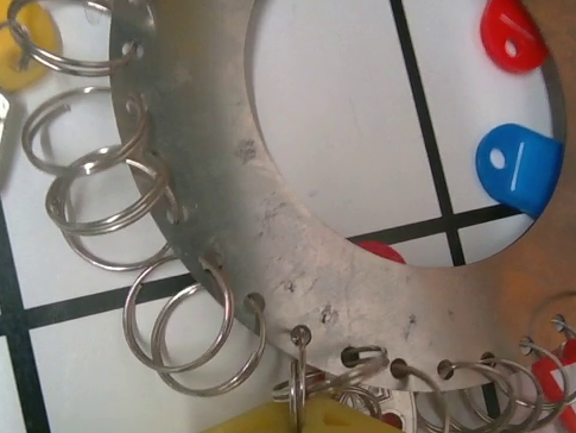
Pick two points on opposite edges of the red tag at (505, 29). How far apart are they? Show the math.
Physical size ≈ 2.2 cm
Edges: (488, 0), (530, 71)
Size in pixels = √((530 - 488)² + (71 - 0)²) = 82 px
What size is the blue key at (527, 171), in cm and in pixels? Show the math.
Physical size ≈ 2.3 cm
Edges: (478, 149), (555, 183)
Size in pixels = √((555 - 478)² + (183 - 149)²) = 84 px
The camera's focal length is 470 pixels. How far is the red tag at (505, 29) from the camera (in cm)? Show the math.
Distance from the camera = focal length × physical size / size in pixels = 470 × 2.2 / 82 = 12.6 cm
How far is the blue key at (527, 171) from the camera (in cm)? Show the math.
Distance from the camera = focal length × physical size / size in pixels = 470 × 2.3 / 84 = 12.9 cm
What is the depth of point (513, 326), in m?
0.113
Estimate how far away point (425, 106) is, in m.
0.120
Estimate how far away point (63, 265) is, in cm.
9.1
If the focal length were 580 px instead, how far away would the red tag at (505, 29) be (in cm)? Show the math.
Distance from the camera = focal length × physical size / size in pixels = 580 × 2.2 / 82 = 15.6 cm
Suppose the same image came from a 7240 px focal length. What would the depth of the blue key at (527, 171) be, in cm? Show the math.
Distance from the camera = focal length × physical size / size in pixels = 7240 × 2.3 / 84 = 198.2 cm
